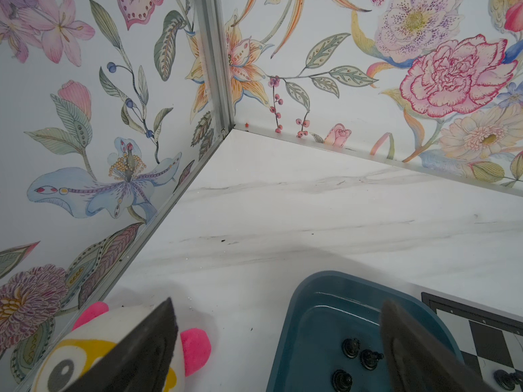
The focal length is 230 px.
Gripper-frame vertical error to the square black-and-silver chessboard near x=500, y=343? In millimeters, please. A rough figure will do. down 177 mm
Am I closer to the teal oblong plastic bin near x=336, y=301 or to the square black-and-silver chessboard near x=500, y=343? the teal oblong plastic bin
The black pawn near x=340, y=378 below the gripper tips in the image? yes
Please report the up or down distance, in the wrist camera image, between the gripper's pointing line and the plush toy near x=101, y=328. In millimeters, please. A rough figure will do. down 111 mm
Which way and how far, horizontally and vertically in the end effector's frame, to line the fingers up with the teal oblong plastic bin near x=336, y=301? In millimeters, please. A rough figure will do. right 75 mm / down 160 mm
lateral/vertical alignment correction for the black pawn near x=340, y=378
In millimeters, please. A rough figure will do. right 66 mm / down 184 mm
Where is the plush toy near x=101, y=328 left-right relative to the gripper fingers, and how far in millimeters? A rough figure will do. left 157 mm
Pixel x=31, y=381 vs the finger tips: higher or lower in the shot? lower
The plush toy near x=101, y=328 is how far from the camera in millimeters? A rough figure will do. 203 mm
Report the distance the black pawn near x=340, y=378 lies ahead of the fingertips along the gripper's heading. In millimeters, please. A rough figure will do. 63 mm
